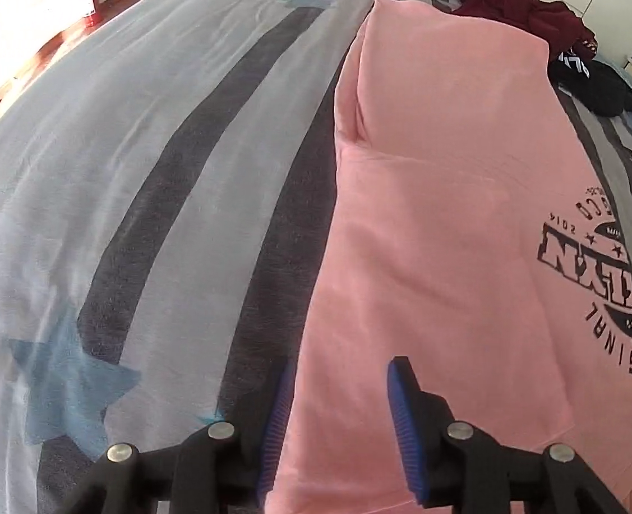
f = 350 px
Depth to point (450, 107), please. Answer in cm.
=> 29.3 cm
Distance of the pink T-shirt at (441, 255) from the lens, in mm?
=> 209 mm
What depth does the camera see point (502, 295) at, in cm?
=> 20.1 cm
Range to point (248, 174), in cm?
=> 23.4 cm
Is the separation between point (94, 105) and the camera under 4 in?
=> no
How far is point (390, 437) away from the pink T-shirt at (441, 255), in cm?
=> 11.6 cm
